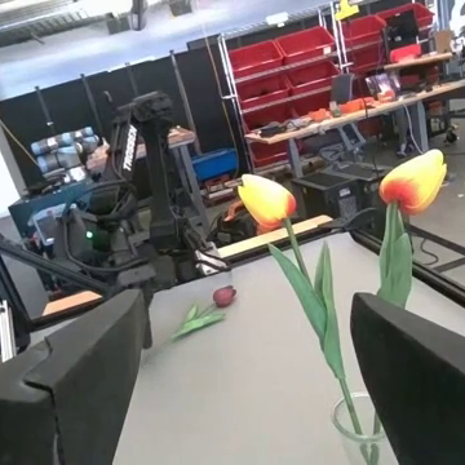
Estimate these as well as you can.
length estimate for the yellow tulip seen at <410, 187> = 4.1 cm.
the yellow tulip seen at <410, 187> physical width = 2.9 cm.
